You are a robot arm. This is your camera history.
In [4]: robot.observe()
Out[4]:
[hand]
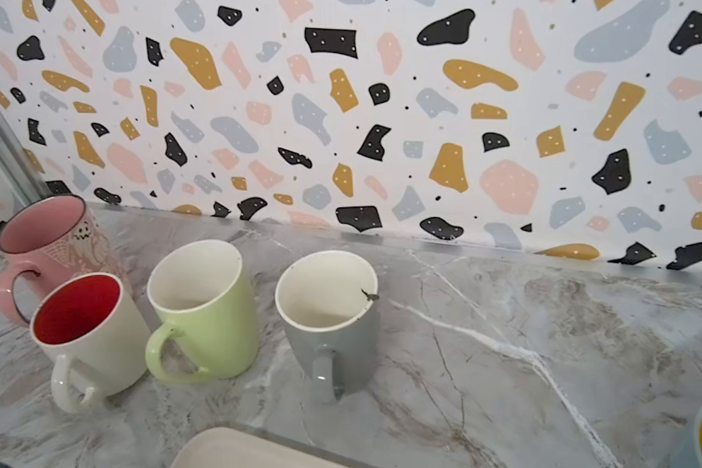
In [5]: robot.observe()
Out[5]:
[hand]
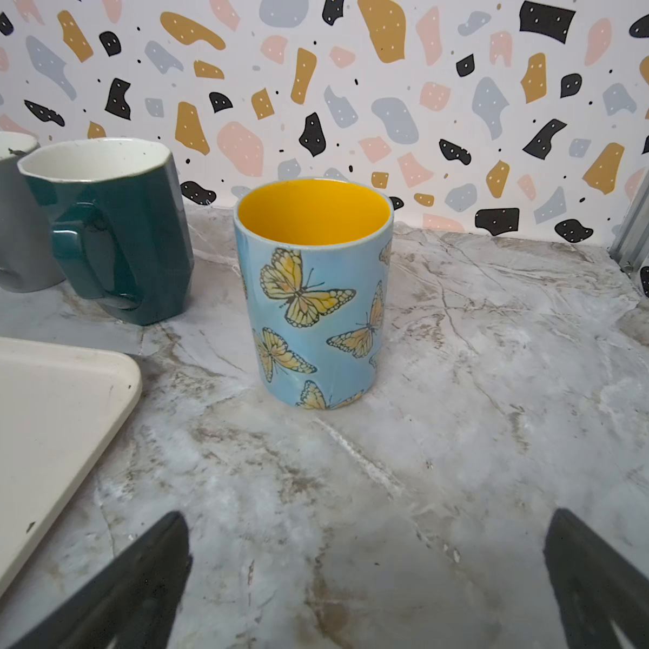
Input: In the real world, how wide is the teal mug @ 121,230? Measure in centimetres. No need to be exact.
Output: 9cm
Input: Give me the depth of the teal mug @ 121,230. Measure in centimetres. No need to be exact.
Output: 23cm
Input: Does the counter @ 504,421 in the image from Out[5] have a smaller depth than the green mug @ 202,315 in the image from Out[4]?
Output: Yes
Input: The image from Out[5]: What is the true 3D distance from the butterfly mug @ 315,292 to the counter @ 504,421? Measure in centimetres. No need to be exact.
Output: 15cm
